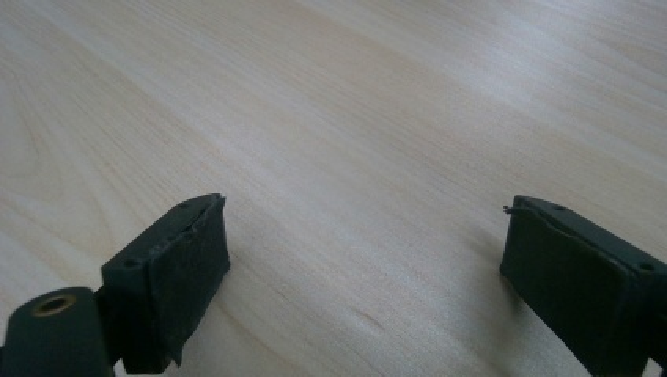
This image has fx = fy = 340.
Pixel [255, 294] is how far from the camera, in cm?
9.9

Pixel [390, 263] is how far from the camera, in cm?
10.4

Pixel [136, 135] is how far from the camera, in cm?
12.6

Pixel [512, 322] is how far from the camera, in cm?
9.6

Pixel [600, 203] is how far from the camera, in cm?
11.3

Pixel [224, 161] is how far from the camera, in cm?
12.1

